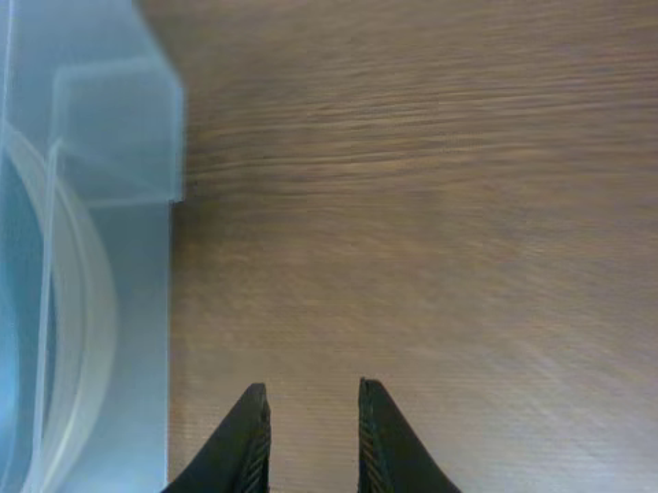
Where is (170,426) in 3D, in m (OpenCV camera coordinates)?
(-0.074, 0.084, 0.203)

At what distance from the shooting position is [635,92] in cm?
20.8

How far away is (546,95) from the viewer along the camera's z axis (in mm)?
211

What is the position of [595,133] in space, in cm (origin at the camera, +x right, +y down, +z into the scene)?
(12.0, -5.1, 20.6)

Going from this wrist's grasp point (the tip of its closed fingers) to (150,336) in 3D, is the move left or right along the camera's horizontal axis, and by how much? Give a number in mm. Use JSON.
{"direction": "left", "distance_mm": 80}

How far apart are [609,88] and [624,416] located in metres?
0.144

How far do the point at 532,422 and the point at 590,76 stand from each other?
15.8cm

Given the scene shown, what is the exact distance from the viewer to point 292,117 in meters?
0.221

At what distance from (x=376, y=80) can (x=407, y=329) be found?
0.121m

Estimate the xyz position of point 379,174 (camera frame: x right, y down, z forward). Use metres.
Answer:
(0.023, -0.034, 0.213)

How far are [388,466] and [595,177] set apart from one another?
0.615 ft

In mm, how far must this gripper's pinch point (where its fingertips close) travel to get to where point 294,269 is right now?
117

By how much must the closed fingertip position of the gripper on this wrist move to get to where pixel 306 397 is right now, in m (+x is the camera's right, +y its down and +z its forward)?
(-0.005, 0.034, 0.105)

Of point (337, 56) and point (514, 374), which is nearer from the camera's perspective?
point (514, 374)

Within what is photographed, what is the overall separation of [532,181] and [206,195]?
0.154 m

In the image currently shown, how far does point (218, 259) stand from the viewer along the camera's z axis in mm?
213

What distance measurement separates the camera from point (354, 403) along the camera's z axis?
19.8cm

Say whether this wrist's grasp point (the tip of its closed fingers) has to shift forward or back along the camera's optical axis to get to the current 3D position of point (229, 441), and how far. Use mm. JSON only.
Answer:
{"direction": "back", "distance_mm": 24}

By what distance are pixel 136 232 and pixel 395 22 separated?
166mm

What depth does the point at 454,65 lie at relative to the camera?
0.217 metres

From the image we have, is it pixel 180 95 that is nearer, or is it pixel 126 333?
pixel 126 333

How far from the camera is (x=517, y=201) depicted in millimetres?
205

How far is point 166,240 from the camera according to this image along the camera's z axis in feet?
0.709

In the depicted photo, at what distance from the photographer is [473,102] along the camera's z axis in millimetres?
214

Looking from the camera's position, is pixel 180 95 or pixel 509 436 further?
pixel 180 95
